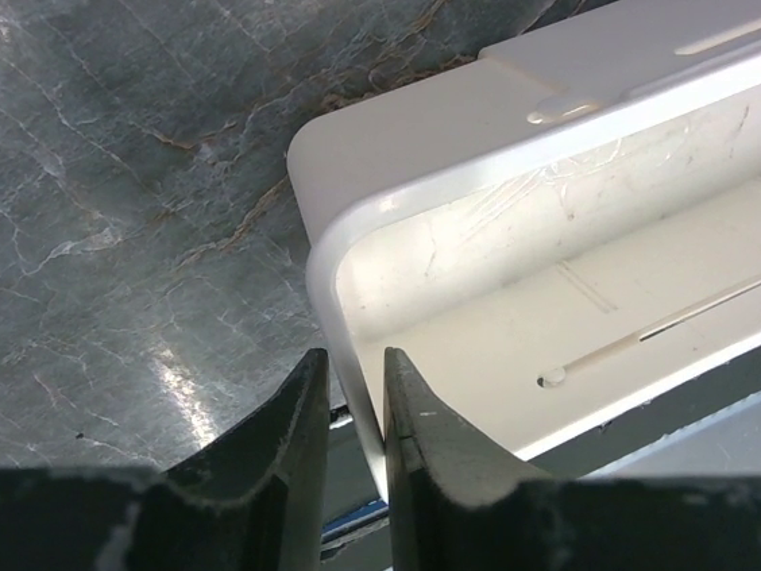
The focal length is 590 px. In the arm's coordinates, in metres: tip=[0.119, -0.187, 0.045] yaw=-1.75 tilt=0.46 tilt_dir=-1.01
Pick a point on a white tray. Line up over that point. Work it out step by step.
White tray: pixel (624, 197)
Spot straight below the gripper: (310, 283)
Offset right in the image ≈ 0.109 m
Offset up in the image ≈ 0.015 m
Image right, in the arm's axes = (cos(yaw), sin(yaw)) = (cos(-1.75), sin(-1.75)) = (-0.178, -0.984)
Image up, in the arm's axes = (-sin(yaw), cos(yaw)) = (0.984, -0.178)
Move = offset right × image right + offset up × image up = 0.109 × (-0.178, -0.984) + 0.015 × (0.984, -0.178) = (-0.005, -0.110) m
New position = tip + move = (0.119, -0.187) + (-0.005, -0.110) = (0.114, -0.297) m
Distance to move = √((-0.005)² + (-0.110)²) = 0.110 m
Lined up before the move (within 0.02 m)? 0.110 ≥ 0.02, so no
